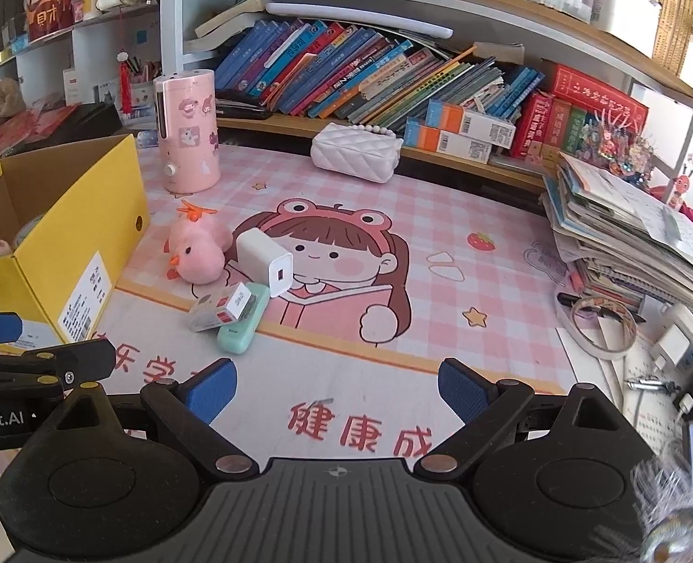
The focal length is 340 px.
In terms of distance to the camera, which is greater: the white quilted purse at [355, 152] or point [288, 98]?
Point [288, 98]
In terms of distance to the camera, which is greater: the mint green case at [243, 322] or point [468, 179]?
Point [468, 179]
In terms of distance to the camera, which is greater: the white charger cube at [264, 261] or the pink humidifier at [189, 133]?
The pink humidifier
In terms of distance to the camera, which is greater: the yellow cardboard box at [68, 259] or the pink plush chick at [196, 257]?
The pink plush chick
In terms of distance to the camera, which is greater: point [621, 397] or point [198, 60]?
Point [198, 60]
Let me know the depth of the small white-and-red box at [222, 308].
Approx. 24.2 centimetres
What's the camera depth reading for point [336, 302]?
Approx. 31.7 centimetres
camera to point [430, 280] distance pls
Approx. 35.3 centimetres
